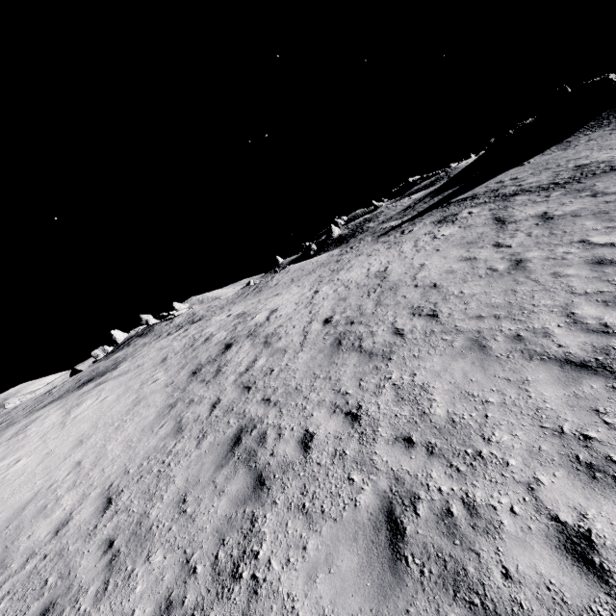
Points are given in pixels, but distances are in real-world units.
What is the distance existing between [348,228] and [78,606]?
71.2 m

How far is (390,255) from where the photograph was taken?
57.5 feet

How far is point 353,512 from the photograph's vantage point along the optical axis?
442 cm

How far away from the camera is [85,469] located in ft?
28.0

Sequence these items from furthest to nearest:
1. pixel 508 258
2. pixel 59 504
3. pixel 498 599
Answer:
pixel 508 258 > pixel 59 504 > pixel 498 599

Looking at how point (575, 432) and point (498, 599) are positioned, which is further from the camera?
point (575, 432)

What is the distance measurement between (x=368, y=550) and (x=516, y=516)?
1804 mm

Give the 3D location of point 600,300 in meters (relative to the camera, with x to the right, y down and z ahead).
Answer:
(5.97, -0.15, 6.29)

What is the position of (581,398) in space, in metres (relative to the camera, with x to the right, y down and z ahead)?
(4.03, 1.34, 4.53)

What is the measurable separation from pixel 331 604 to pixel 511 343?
547 centimetres

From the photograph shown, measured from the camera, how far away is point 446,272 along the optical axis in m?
11.3

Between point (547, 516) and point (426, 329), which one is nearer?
point (547, 516)

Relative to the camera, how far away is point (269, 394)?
28.1 feet

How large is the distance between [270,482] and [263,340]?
309 inches

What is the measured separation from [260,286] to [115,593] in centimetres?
3147

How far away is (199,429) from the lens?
27.1 ft

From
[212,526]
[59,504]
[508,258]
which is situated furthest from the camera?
[508,258]

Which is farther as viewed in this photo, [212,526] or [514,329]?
[514,329]

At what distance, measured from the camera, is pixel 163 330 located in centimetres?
3562

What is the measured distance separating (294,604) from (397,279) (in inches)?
436

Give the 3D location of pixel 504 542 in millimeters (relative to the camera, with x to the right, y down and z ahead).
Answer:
(2167, 2580, 3391)

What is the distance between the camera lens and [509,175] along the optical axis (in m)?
23.5

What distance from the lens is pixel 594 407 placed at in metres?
4.34
